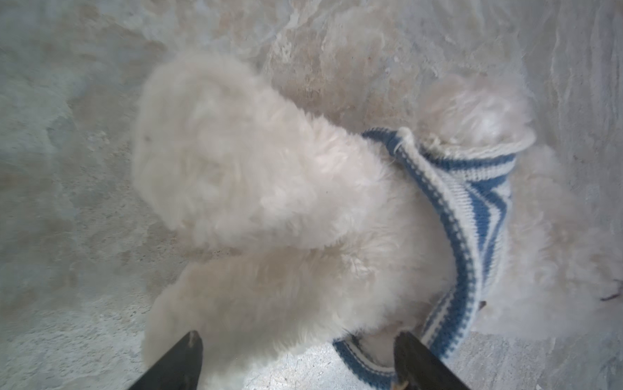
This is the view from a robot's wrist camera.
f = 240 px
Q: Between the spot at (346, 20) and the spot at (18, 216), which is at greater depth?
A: spot at (346, 20)
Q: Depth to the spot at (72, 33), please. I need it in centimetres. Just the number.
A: 16.5
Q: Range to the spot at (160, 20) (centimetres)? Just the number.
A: 18.4
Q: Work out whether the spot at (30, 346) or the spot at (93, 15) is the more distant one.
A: spot at (93, 15)
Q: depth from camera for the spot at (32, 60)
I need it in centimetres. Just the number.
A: 15.5
